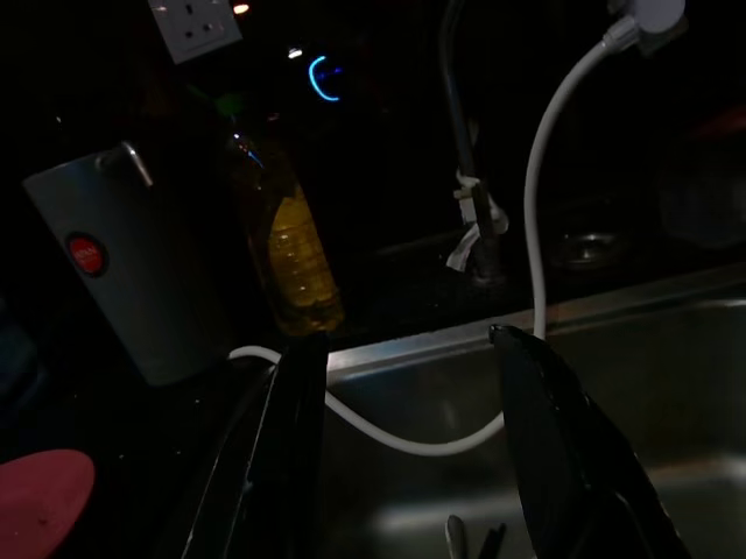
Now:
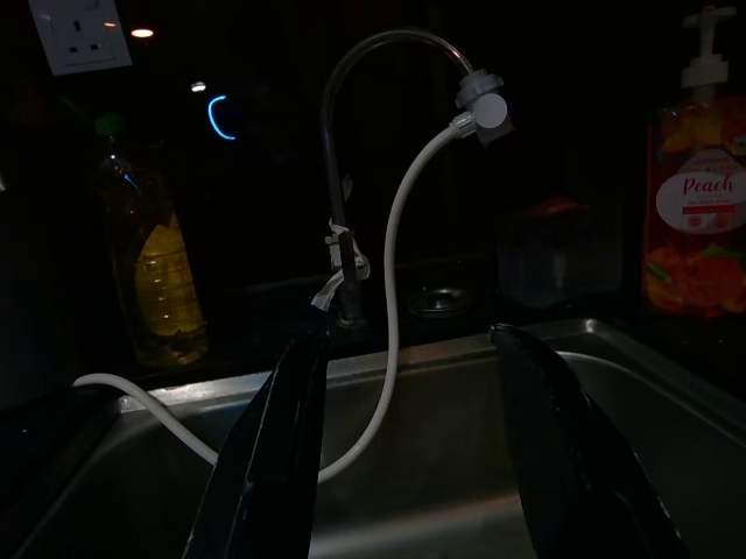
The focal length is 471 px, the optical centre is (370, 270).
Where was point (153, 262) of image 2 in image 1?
[284, 236]
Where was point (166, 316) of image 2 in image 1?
[302, 287]
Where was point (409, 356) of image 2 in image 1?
[559, 314]
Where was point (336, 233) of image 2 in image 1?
[466, 186]
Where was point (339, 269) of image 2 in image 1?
[473, 225]
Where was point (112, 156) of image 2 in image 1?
[236, 136]
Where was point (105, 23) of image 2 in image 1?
[212, 2]
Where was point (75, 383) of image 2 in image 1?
[230, 356]
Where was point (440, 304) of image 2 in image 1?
[588, 253]
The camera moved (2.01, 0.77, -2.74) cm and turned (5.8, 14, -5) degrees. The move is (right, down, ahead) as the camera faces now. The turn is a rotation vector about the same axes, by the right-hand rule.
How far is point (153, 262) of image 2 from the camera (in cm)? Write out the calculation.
Same point in image 1: (284, 236)
Lens distortion: small
Corrected for the turn = (284, 236) rotated by (-5.8, -14, 5) degrees = (159, 270)
Parallax in y = 270 - 262 = 8 px, too small to triangulate
Depth by eye ≈ 47.9 cm
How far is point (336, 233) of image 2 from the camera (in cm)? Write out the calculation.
Same point in image 1: (466, 186)
Lens distortion: small
Corrected for the turn = (466, 186) rotated by (-5.8, -14, 5) degrees = (354, 239)
Parallax in x = 354 - 336 = 18 px
Pixels from centre = 354 - 370 = -16 px
Depth = (focal length · move right - pixels from centre · move ahead) / parallax = (471 · 2.01 - (-16) · (-2.74)) / 18 = (946.71 - 43.84) / 18 = 902.87 / 18 = 50.2 cm
